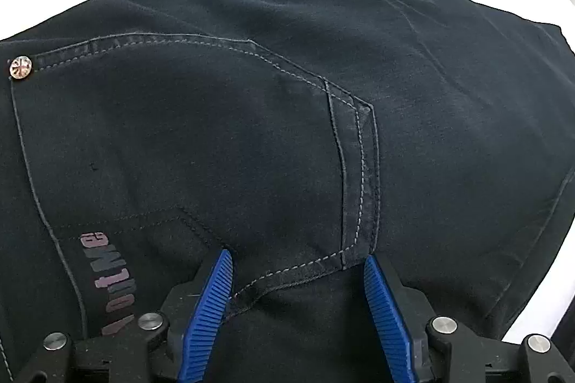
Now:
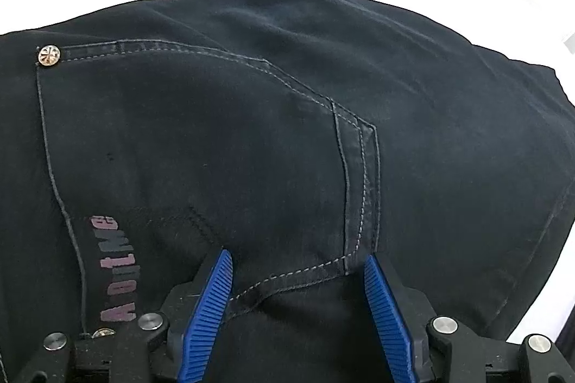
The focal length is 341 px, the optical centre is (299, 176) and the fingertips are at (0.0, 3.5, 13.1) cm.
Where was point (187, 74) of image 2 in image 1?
[166, 66]
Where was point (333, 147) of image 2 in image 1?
[327, 132]
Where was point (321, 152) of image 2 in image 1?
[314, 137]
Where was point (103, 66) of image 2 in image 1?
[78, 70]
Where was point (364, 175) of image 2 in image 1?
[362, 161]
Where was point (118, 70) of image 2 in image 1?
[94, 72]
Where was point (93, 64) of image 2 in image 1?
[68, 69]
